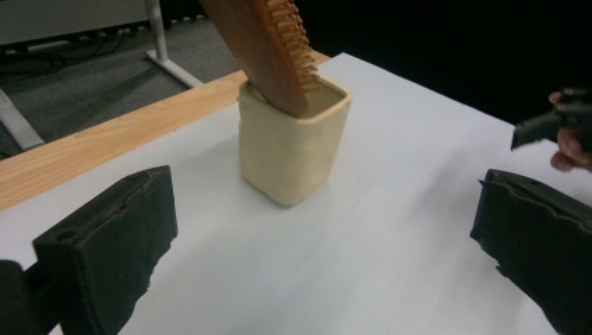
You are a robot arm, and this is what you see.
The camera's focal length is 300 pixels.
[INFO] estimated 3D distance, the brown wooden hairbrush near (265, 48) to the cream square cup near (292, 143): 8.4 centimeters.
[INFO] the cream square cup near (292, 143) camera range: 24.9 centimeters.
[INFO] camera distance difference point (232, 309) vs the brown wooden hairbrush near (265, 48): 4.7 centimeters.
[INFO] camera depth of point (415, 177): 37.3 centimeters.
[INFO] point (232, 60) z-depth: 186.3 centimeters.
